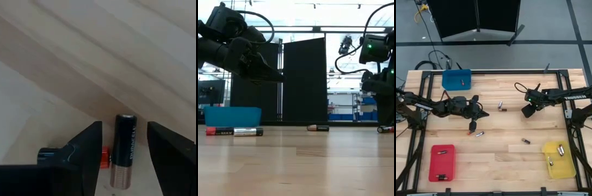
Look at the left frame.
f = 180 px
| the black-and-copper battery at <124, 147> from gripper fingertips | 0.5 in |
